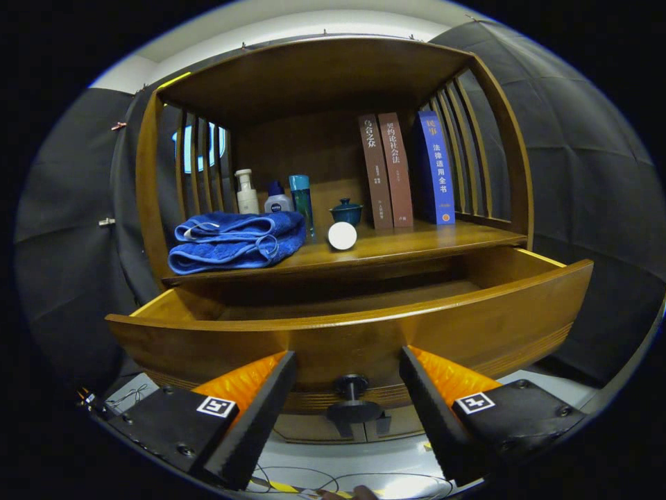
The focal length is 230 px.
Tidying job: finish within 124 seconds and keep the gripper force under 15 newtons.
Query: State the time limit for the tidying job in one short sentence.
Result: The time limit is 124 seconds.
Query: i need the depth for the point at x=352, y=268
Result: 25.7 cm
Query: is the point at x=268, y=385 behind the point at x=231, y=367 depth-wise
(Y/N)
Result: N
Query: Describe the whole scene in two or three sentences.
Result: A wooden shelf unit with slatted sides stands in front of dark cloth, with an open drawer below the shelf. A folded blue cloth, some bottles, a small teal lidded pot, a round white object and upright books sit on the shelf. Two black and orange gripper fingers reach in from the bottom of the view.
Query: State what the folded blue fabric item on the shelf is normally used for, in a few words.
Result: Drying or wiping things
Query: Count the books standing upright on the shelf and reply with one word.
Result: Three
